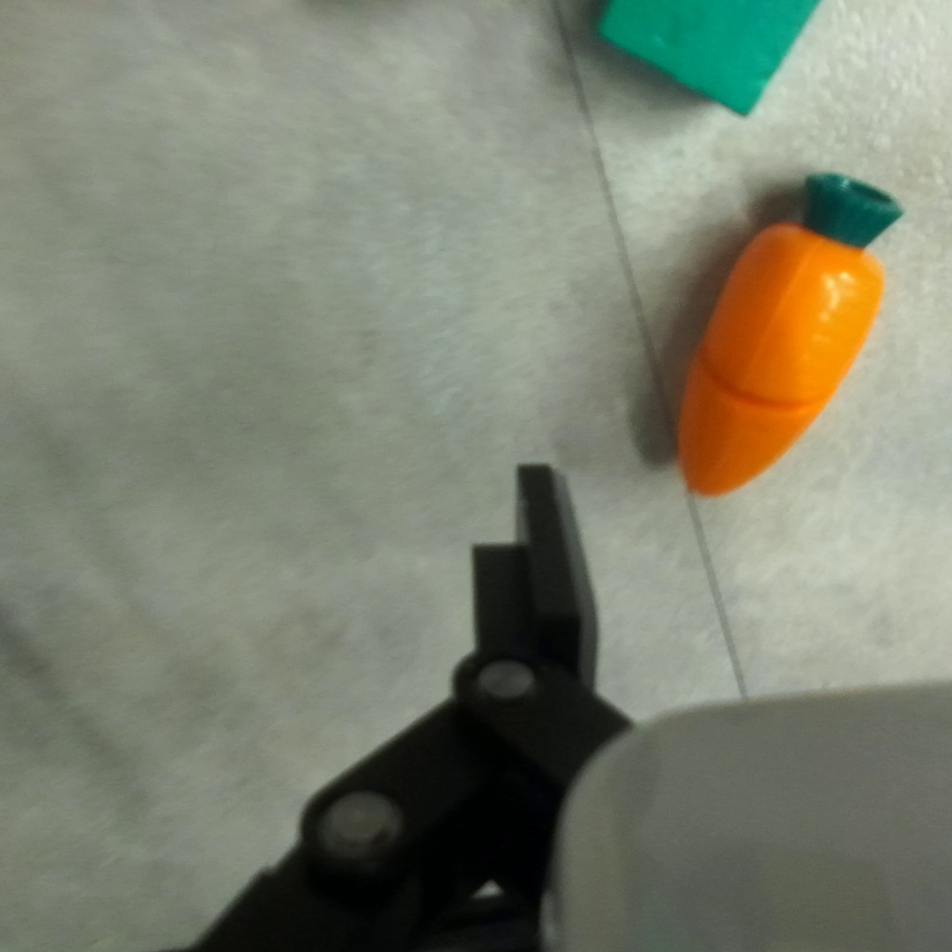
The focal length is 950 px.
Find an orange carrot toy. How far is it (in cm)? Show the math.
Pixel: (801, 299)
Edge pixels: (717, 306), (846, 370)
Size in pixels = sqrt((846 - 717)^2 + (370 - 306)^2) = 144 px
Physical size: about 3.2 cm
Depth = focal length * physical size / size in pixels = 950 * 3.2 / 144 = 21.1 cm
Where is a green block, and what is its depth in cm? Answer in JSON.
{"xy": [718, 40], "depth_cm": 18.5}
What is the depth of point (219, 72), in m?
0.219
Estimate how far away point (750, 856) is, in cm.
7.0
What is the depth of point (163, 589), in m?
0.292
